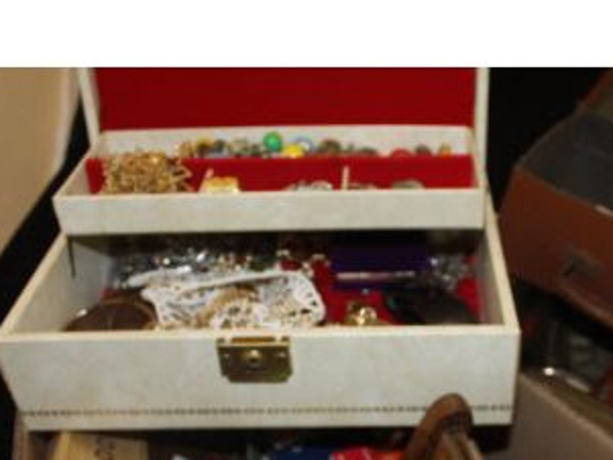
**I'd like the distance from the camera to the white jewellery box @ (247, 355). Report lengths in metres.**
0.717

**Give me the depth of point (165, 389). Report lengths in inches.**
28.9

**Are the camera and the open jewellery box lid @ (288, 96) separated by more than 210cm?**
No

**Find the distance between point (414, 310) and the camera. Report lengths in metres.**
0.811

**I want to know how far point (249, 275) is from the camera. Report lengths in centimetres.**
81.5

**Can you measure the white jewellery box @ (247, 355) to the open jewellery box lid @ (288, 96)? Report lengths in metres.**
0.234

